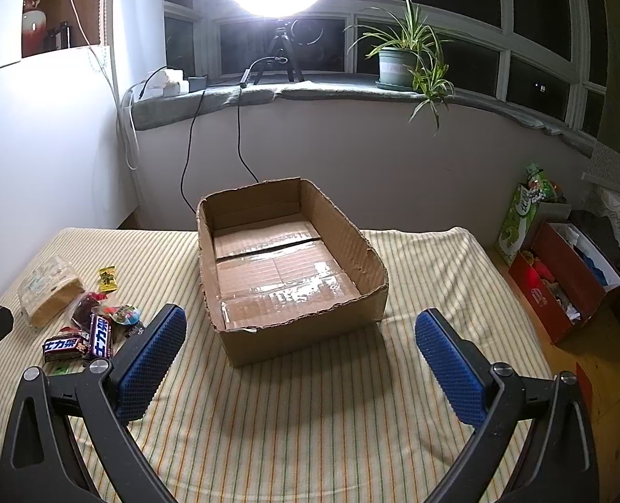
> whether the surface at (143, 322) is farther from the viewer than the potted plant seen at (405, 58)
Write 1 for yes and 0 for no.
0
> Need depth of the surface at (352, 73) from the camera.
1.123 m
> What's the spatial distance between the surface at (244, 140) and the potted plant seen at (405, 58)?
0.452 m
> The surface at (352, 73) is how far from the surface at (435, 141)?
0.780 m
